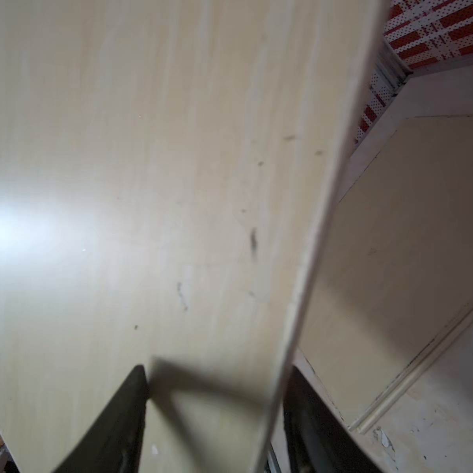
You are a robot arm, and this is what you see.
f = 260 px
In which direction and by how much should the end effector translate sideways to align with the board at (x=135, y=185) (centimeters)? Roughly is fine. 3 cm left
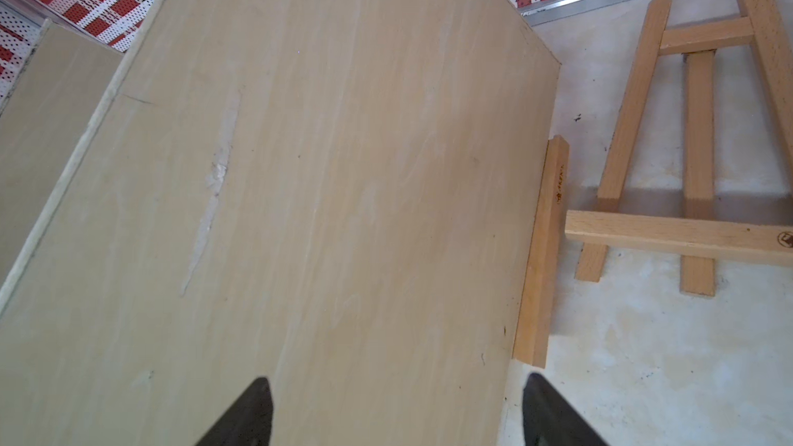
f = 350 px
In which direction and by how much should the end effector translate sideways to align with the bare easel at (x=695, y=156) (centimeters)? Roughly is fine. 27 cm right
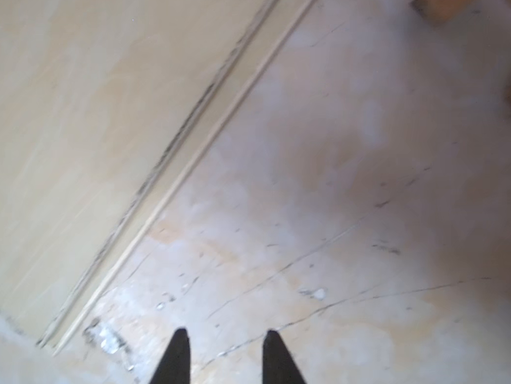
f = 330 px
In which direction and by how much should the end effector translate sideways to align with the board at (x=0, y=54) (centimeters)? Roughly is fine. 12 cm left
